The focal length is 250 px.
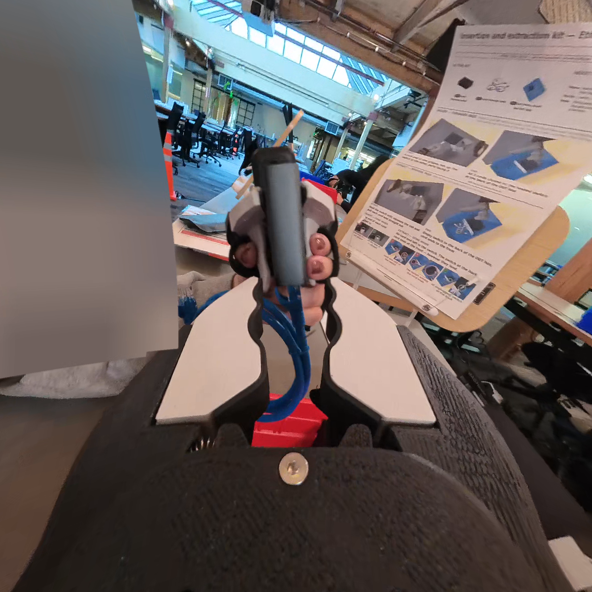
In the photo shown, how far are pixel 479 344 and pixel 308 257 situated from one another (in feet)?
9.791

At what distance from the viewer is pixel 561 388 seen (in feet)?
4.962

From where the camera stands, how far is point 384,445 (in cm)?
6.5

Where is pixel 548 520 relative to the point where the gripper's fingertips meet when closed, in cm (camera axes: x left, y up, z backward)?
(-33.4, -30.5, -18.3)

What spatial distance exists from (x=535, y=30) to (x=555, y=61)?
0.171 feet

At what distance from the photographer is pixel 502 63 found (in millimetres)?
400

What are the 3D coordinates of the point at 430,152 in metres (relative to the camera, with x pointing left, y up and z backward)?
(-0.261, 0.279, -0.482)

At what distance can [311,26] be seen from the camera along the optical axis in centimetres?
446.9

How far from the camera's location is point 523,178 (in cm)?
39.1

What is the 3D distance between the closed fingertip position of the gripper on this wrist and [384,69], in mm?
6672

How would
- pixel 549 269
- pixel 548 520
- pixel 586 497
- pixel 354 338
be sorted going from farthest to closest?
pixel 549 269 → pixel 586 497 → pixel 548 520 → pixel 354 338

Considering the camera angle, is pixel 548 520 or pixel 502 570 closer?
pixel 502 570

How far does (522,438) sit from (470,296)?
0.789 feet

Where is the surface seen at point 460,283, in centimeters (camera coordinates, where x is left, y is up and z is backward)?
(-27.6, 2.1, -41.7)

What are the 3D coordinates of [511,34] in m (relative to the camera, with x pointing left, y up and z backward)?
(-0.325, 0.395, -0.375)

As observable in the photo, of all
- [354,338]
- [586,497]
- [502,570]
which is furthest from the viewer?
[586,497]

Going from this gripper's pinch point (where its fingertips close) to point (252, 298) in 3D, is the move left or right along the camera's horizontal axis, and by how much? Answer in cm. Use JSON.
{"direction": "left", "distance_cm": 1.8}

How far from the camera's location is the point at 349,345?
0.277ft

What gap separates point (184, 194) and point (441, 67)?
11.233ft

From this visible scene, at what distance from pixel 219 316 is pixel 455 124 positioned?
598 millimetres

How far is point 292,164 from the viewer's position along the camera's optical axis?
11.7 centimetres

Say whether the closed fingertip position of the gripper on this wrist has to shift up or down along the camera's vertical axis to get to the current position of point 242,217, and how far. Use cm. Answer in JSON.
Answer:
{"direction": "up", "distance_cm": 3.7}

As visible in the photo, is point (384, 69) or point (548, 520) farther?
point (384, 69)

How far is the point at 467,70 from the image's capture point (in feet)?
1.430

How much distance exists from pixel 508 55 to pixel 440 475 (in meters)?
0.617

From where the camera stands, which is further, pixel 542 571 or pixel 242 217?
pixel 242 217

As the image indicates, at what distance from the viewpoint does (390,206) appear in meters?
0.510
